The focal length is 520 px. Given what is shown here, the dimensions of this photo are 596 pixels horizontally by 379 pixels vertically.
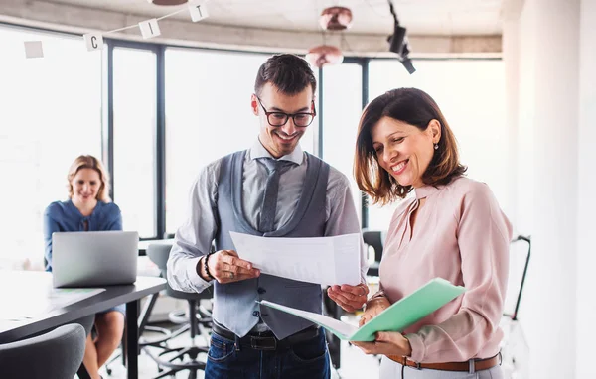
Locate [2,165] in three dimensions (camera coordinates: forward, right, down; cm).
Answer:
(434, -248, -20)

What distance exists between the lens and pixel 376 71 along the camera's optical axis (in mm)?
6125

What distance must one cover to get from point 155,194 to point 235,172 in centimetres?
411

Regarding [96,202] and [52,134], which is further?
[52,134]

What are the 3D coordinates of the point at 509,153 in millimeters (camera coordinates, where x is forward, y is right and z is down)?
(5305, 2168, -372)

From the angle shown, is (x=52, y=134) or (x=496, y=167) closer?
(x=52, y=134)

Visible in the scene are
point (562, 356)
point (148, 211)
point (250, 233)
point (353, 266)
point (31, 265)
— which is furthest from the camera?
point (148, 211)

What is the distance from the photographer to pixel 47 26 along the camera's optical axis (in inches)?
182

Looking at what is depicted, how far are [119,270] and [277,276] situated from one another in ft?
3.64

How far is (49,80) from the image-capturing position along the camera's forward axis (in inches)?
183

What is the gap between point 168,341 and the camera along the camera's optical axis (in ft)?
15.0

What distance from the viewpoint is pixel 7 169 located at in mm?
4375

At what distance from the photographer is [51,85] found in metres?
4.65

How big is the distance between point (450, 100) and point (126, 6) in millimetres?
3590

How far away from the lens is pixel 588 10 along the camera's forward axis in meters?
2.60

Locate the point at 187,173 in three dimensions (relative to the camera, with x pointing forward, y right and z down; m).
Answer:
(5.52, -1.18, -0.18)

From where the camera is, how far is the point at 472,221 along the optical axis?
3.46 feet

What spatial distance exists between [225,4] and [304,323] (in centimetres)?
405

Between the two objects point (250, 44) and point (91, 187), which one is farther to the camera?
point (250, 44)

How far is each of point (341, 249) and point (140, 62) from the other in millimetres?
4749

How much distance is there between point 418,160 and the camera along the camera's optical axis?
1222mm

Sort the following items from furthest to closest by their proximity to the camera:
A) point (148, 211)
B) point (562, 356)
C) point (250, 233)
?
point (148, 211)
point (562, 356)
point (250, 233)

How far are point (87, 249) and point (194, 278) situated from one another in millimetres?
930
